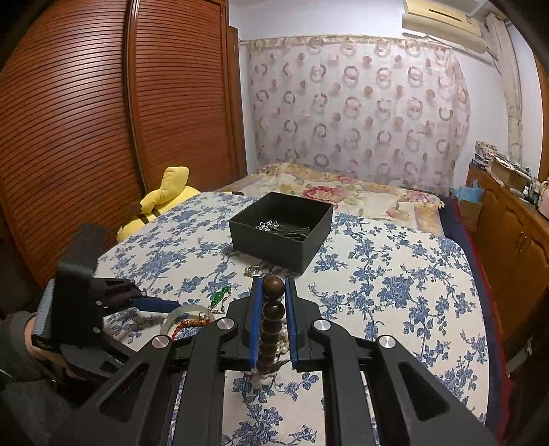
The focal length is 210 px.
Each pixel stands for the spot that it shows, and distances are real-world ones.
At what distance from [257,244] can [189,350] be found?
0.248m

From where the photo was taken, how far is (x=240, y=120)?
2027mm

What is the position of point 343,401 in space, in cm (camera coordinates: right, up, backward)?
(2.0, -4.7, -4.2)

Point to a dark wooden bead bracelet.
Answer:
[273, 308]

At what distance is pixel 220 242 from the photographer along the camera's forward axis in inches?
14.80

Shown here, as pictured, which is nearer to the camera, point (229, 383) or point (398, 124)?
point (229, 383)

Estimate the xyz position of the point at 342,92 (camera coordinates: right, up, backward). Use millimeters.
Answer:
(664, 1334, -1623)

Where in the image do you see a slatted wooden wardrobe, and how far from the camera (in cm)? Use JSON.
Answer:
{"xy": [103, 137], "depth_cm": 60.7}

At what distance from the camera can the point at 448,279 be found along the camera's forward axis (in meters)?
0.247

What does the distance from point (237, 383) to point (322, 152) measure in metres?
2.184

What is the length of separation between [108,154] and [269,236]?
86.2 cm

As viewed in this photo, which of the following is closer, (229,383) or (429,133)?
(229,383)

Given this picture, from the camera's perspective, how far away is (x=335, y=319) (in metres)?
0.228

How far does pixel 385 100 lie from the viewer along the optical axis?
1.485 meters

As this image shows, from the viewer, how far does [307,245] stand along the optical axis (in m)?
0.278

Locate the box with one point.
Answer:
[281,230]

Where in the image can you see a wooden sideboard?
[515, 240]

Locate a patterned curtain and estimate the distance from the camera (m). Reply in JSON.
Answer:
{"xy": [357, 113], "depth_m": 1.677}

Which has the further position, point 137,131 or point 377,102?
point 377,102

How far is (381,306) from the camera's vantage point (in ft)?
0.765

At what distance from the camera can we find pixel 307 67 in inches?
63.72

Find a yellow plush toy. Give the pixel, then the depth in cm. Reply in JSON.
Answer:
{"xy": [161, 202], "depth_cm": 69.4}

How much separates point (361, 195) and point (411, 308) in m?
1.062
